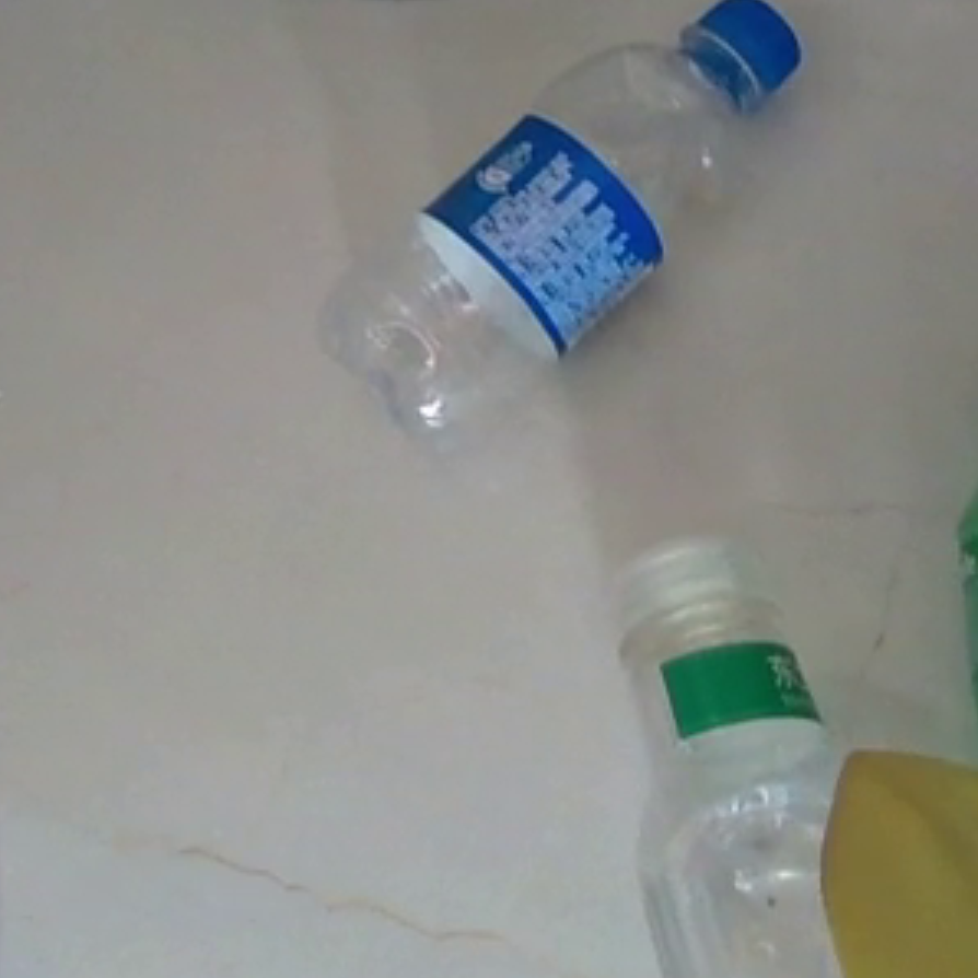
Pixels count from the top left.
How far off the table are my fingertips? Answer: The tips are 10.3 inches up.
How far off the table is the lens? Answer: It's 13.9 inches up.
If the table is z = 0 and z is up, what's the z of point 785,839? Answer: It's 2.2 inches up.
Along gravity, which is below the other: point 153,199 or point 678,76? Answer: It's point 153,199.
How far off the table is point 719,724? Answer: It's 1.8 inches up.
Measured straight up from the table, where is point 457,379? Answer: It's 1.6 inches up.
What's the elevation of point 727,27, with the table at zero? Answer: It's 1.5 inches up.
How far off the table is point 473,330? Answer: It's 1.8 inches up.
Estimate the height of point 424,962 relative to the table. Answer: It's 0.0 inches up.
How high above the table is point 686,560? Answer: Its height is 1.4 inches.
